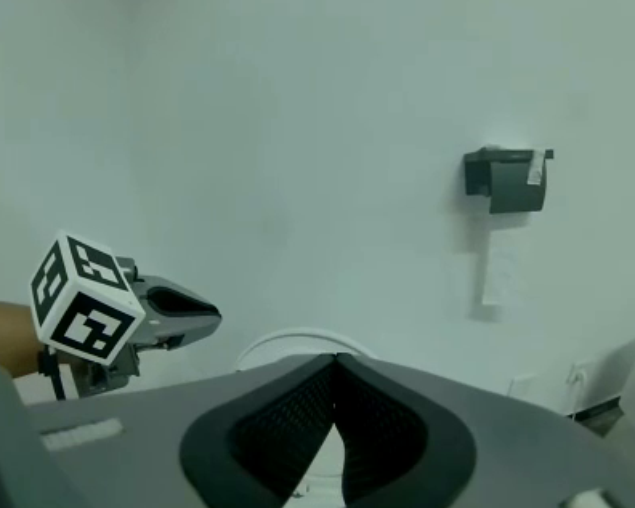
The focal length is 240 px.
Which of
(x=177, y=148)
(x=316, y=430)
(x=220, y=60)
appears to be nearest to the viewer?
(x=316, y=430)

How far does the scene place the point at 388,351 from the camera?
2.275ft

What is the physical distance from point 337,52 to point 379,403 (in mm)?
678

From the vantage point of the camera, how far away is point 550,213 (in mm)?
455

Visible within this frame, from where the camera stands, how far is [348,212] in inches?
23.70

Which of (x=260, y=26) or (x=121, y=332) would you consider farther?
(x=260, y=26)

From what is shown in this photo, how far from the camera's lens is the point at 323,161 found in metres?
0.578

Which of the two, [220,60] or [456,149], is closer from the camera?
[456,149]

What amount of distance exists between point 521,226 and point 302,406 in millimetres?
614

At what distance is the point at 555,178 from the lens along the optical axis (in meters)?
0.426

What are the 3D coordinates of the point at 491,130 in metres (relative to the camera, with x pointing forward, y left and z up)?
(0.446, -0.405, 0.289)

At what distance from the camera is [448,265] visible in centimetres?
57.4

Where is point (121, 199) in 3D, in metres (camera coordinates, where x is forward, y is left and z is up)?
(0.717, 0.685, 0.180)

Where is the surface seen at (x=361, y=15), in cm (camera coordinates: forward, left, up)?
(43.4, -9.6, 58.3)

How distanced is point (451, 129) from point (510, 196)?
0.207m

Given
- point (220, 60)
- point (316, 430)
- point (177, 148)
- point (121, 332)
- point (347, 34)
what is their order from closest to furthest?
point (316, 430) < point (121, 332) < point (347, 34) < point (220, 60) < point (177, 148)

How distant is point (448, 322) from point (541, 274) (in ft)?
0.966

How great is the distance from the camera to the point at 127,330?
6.84 inches

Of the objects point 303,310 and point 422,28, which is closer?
point 422,28

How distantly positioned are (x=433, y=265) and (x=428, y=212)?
0.140m

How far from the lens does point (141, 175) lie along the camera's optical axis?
29.31 inches

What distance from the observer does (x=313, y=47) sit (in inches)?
19.32

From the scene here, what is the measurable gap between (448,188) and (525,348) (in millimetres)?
560
